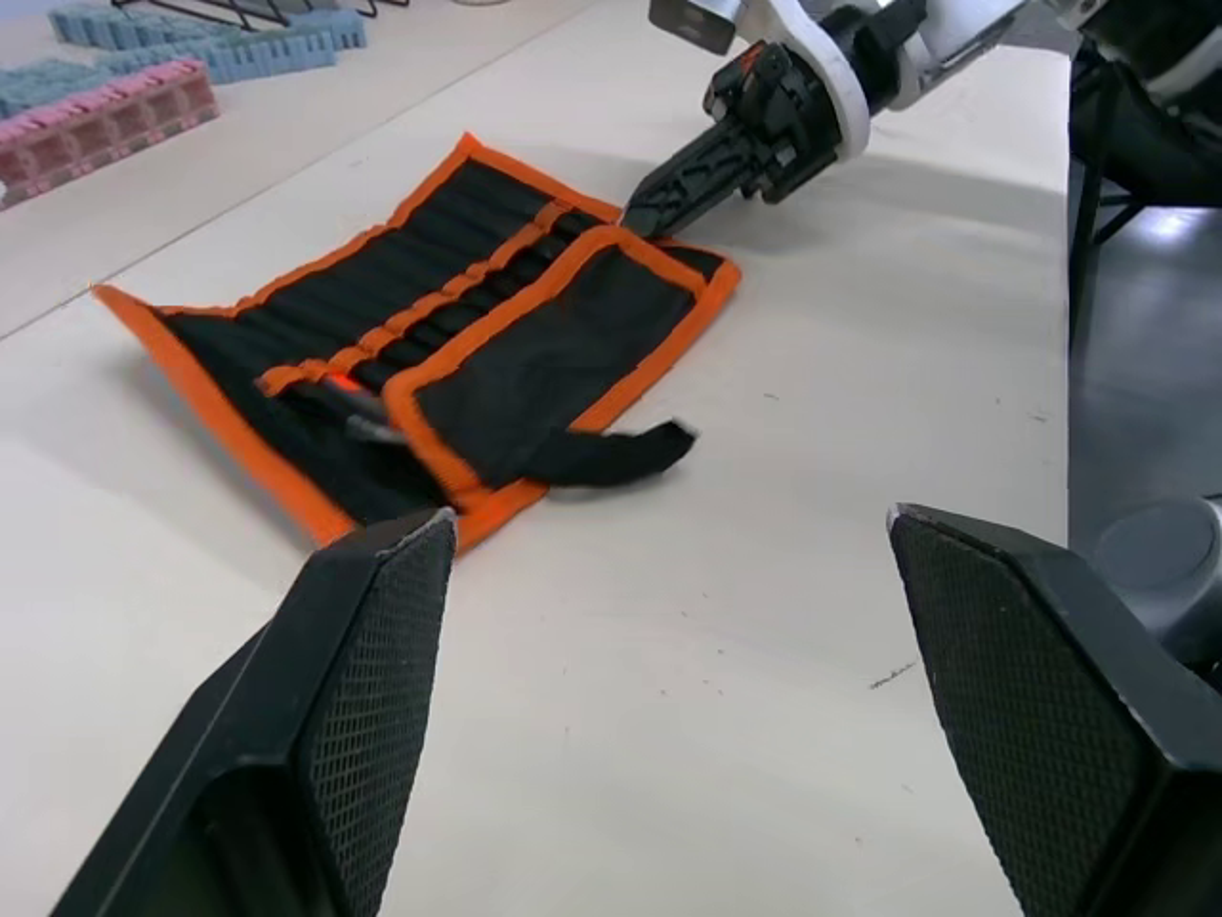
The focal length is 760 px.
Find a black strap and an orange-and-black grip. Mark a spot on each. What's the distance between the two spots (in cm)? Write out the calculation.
Black strap: at (569, 459), depth ≈ 23.3 cm
Orange-and-black grip: at (503, 316), depth ≈ 28.7 cm
Difference across the image ≈ 6.1 cm
Depth difference = 28.7 - 23.3 = 5.4 cm
Straight-line distance = √(difference across the image² + depth difference²) = √(6.1² + 5.4²) = 8.1 cm
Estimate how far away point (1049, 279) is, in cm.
31.6
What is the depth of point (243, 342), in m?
0.271
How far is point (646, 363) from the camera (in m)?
0.274
